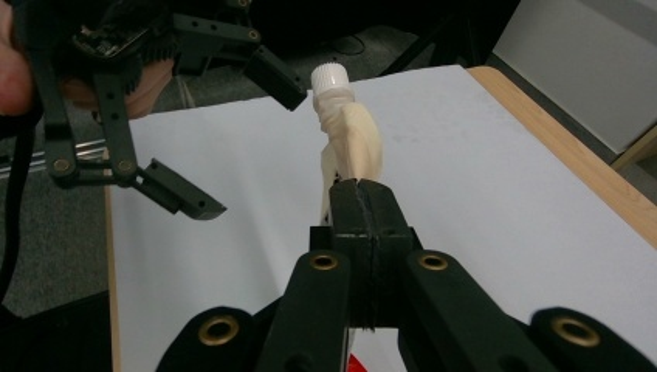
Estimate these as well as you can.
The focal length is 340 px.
**Question:** Is it point (x=550, y=93) or point (x=386, y=112) that's closer to the camera?
**Answer:** point (x=386, y=112)

**Question:** Estimate depth: point (x=646, y=272). Answer in inches.
**Answer:** 12.9 in

**Question:** Next, the distance between point (x=646, y=272) and point (x=200, y=340). Answer in inches.
**Answer:** 17.1 in

**Question:** How far would I have to move to get from point (x=550, y=93) to point (x=386, y=112) in a straight line? Answer in inches.
**Answer:** 51.4 in

**Question:** What's the z-distance of point (x=200, y=340) from the camera? Answer in inches.
**Answer:** 2.1 in

**Question:** What's the camera's distance to point (x=553, y=33)? Answer in inches.
**Answer:** 51.3 in

**Question:** So how far away from us is point (x=429, y=148) in this picture? Answer in inches.
**Answer:** 16.1 in

